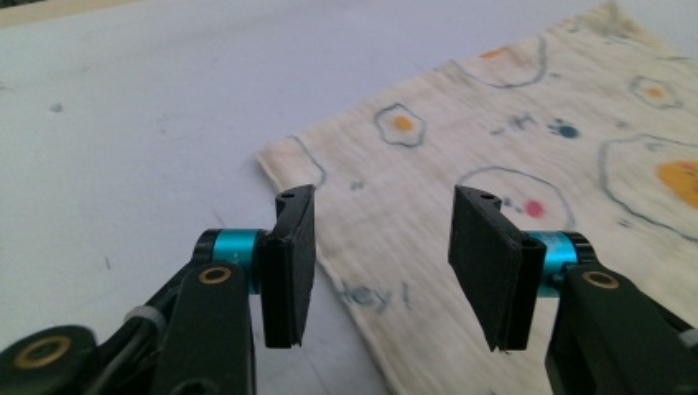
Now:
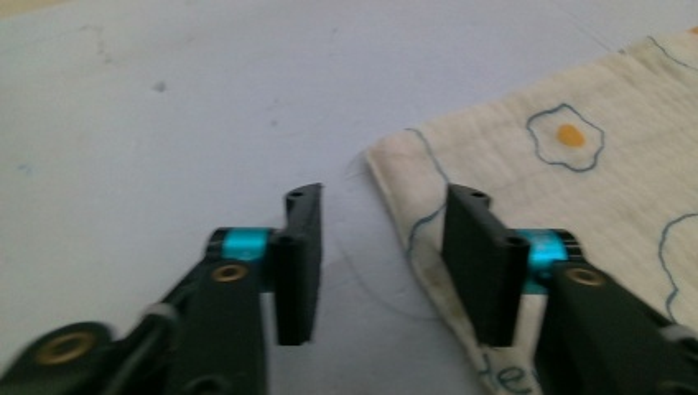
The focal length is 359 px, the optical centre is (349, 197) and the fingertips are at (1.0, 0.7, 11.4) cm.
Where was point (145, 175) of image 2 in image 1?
[46, 178]
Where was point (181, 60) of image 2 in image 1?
[77, 86]
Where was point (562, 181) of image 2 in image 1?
[401, 155]
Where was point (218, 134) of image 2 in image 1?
[115, 143]
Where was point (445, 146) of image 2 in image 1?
[317, 145]
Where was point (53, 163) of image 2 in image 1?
out of view
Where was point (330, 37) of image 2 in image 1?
[211, 64]
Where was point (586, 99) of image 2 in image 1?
[412, 101]
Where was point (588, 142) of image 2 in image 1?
[415, 126]
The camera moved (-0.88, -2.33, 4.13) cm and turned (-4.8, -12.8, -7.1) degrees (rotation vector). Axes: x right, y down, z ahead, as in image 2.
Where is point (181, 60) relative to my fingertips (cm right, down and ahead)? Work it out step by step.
Same point in image 1: (77, 86)
Lens distortion: small, but the shift is too small to rely on once the turn is undone
Depth ≈ 16.7 cm
Right of the camera ≈ -7.9 cm
Down from the camera ≈ -6.5 cm
From the fingertips = (right, down, depth) - fingertips = (-7.9, -6.5, 16.7) - (1.0, 0.7, 11.4) = (-8.9, -7.2, 5.3) cm
Between the fingers? no
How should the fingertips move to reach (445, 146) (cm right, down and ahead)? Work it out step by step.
Same point in image 1: (317, 145)
Lens distortion: small
With the camera's turn undone = (317, 145) rotated by (4.8, 12.8, 7.1) degrees = (406, 115)
Parallax in x = 406 - 445 = -39 px
Pixels from centre = 406 - 349 = 57 px
Depth = (focal length · move right - pixels from centre · move ahead) / parallax = (359 · (-0.88) - 57 · 4.13) / (-39) = (-315.92 - 235.41) / (-39) = -551.33 / (-39) = 14.1 cm
Right of the camera = (x - centre x) · depth / focal length = (445 - 349) · 14.1 / 359 = 3.8 cm
Down from the camera = (y - centre y) · depth / focal length = (146 - 197) · 14.1 / 359 = -2.0 cm
From the fingertips = (right, down, depth) - fingertips = (3.8, -2.0, 14.1) - (1.0, 0.7, 11.4) = (2.8, -2.7, 2.7) cm
Between the fingers? no
